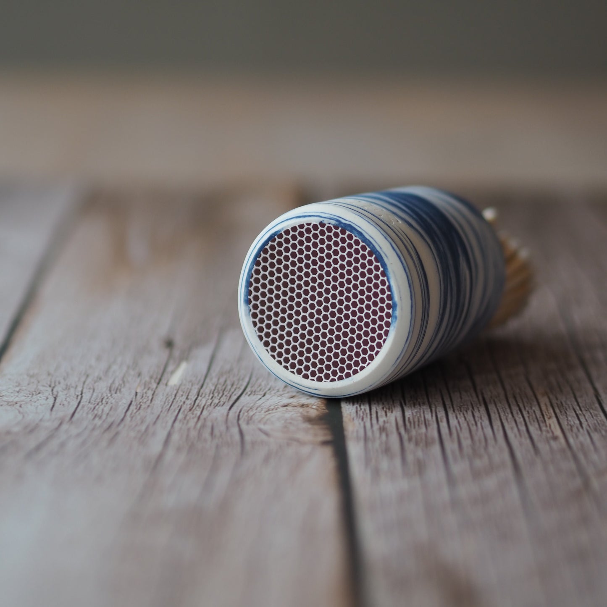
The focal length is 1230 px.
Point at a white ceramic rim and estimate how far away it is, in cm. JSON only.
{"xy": [394, 280], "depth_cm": 28.6}
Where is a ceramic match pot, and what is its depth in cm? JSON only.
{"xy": [369, 288], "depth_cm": 29.3}
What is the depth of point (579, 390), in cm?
31.6
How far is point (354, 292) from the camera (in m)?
0.29
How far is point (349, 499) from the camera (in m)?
0.26
